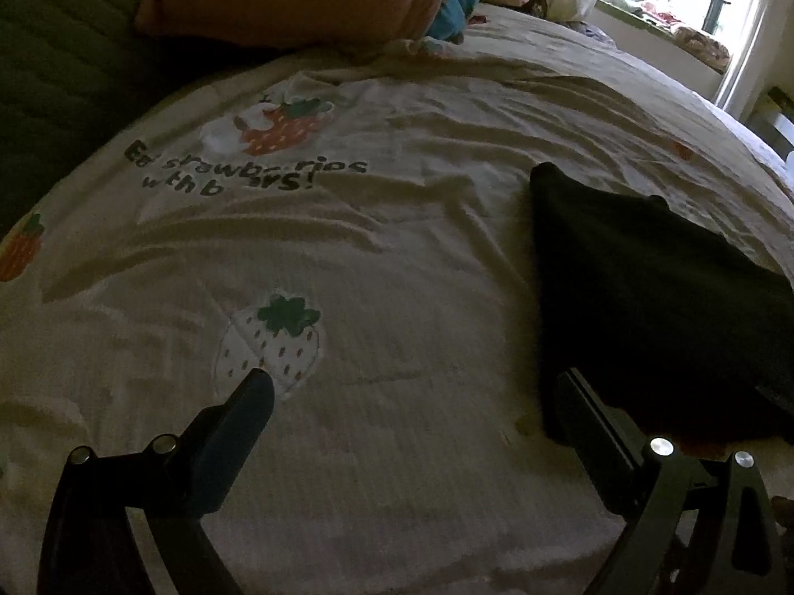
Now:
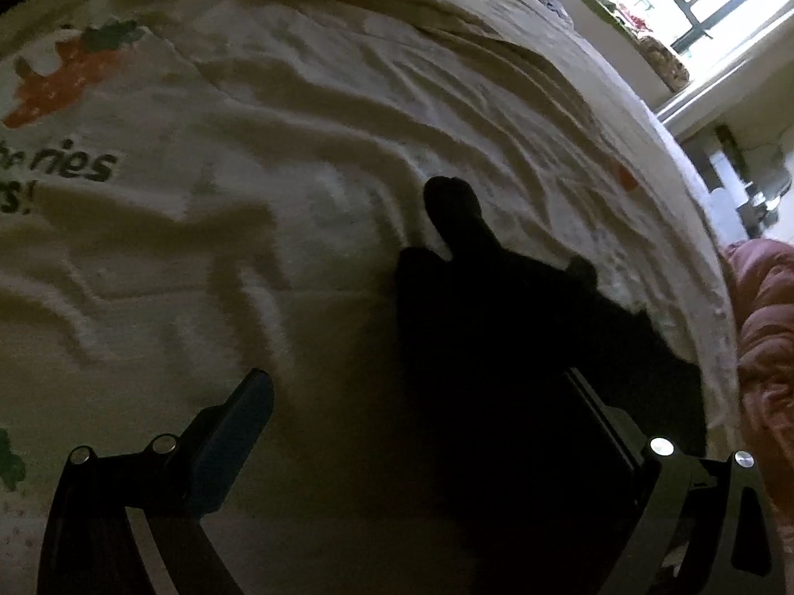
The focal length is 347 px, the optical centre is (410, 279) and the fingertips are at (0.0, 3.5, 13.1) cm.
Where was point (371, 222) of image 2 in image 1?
[518, 187]
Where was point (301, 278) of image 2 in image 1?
[493, 212]
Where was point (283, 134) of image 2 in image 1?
[456, 148]
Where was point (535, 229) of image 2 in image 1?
[618, 185]
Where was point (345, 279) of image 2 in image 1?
[514, 212]
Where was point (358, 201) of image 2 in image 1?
[508, 177]
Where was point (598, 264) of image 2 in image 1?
[673, 208]
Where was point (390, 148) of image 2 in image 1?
[516, 151]
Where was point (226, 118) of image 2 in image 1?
[421, 142]
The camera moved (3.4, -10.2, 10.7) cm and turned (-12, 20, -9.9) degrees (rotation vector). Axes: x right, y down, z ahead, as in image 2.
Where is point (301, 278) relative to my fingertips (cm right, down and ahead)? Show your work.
Match in image 1: (493, 212)
Lens distortion: small
With the camera's turn undone = (493, 212) rotated by (12, -20, 9.9) degrees = (389, 141)
Disparity in y = 141 - 278 = -137 px
Pixels from centre = 141 - 279 = -138 px
Depth = (focal length * move down - pixels from centre * move ahead) / disparity = (347 * (-10.2) - (-138) * 10.7) / (-137) = (-3539.4 - (-1476.6)) / (-137) = -2062.8 / (-137) = 15.1 cm
Right of the camera: about -4.9 cm
Down from the camera: about 0.0 cm
From the fingertips = (right, down, depth) - fingertips = (-4.9, 0.0, 15.1) - (0.0, 3.5, 13.1) = (-4.9, -3.5, 2.0) cm
Between the fingers? no
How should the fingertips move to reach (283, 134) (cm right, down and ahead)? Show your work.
Match in image 1: (456, 148)
Lens distortion: too large to triangulate
Estimated depth: about 16.0 cm
Right of the camera: about -6.6 cm
Down from the camera: about -7.5 cm
From the fingertips = (right, down, depth) - fingertips = (-6.6, -7.5, 16.0) - (0.0, 3.5, 13.1) = (-6.6, -11.0, 2.9) cm
Between the fingers? no
